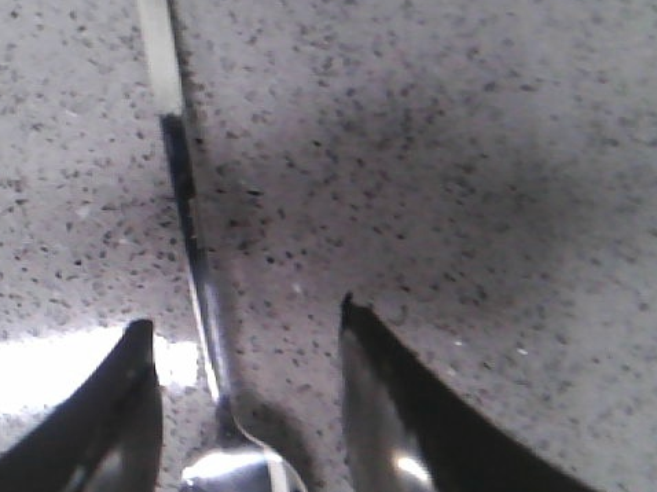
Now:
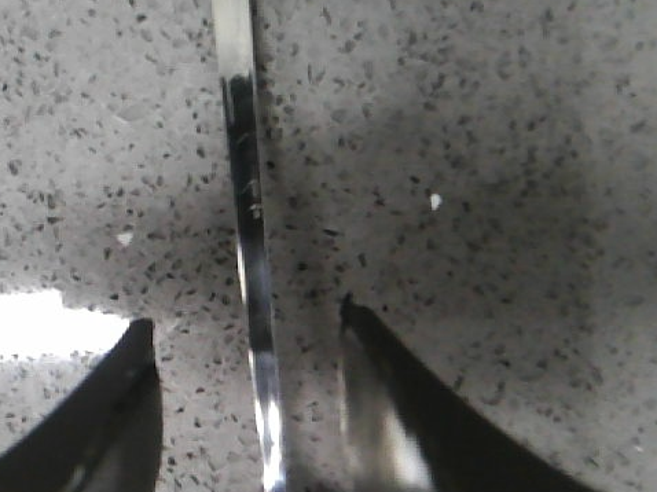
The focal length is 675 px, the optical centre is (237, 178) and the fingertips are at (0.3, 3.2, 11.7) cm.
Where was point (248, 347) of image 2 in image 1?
[194, 298]
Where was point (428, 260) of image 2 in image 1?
[334, 209]
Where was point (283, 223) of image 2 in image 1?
[214, 188]
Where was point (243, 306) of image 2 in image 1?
[187, 263]
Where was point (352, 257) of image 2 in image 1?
[273, 212]
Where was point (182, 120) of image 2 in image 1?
[122, 109]
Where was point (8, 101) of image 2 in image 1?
out of view
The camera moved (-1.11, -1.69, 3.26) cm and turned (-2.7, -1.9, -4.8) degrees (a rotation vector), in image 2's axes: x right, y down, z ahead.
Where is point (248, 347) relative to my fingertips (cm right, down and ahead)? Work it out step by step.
Match in image 1: (194, 298)
Lens distortion: small
With the camera's turn undone = (194, 298) rotated by (2.7, 1.9, 4.8) degrees = (208, 262)
Parallax in y = 262 − 347 = -85 px
Pixels from centre = 262 − 178 = 84 px
Depth = (focal length × move down − pixels from centre × move ahead) / parallax = (675 × (-1.69) − 84 × 3.26) / (-85) = (-1140.75 − 273.84) / (-85) = -1414.59 / (-85) = 16.6 cm
Right of the camera = (x − centre x) × depth / focal length = (248 − 237) × 16.6 / 675 = 0.3 cm
Down from the camera = (y − centre y) × depth / focal length = (347 − 178) × 16.6 / 675 = 4.2 cm
From the fingertips = (right, down, depth) − fingertips = (0.3, 4.2, 16.6) − (0.3, 3.2, 11.7) = (0.0, 1.0, 4.9) cm
Would closing now pinch that exact spot? no
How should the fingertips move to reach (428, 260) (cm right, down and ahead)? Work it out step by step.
Match in image 1: (334, 209)
Lens distortion: small
With the camera's turn undone = (334, 209) rotated by (2.7, 1.9, 4.8) degrees = (355, 186)
Parallax in y = 186 − 260 = -74 px
Pixels from centre = 186 − 178 = 8 px
Depth = (focal length × move down − pixels from centre × move ahead) / parallax = (675 × (-1.69) − 8 × 3.26) / (-74) = (-1140.75 − 26.08) / (-74) = -1166.83 / (-74) = 15.8 cm
Right of the camera = (x − centre x) × depth / focal length = (428 − 237) × 15.8 / 675 = 4.5 cm
Down from the camera = (y − centre y) × depth / focal length = (260 − 178) × 15.8 / 675 = 1.9 cm
From the fingertips = (right, down, depth) − fingertips = (4.5, 1.9, 15.8) − (0.3, 3.2, 11.7) = (4.2, -1.3, 4.1) cm
Would closing now pinch that exact spot? no
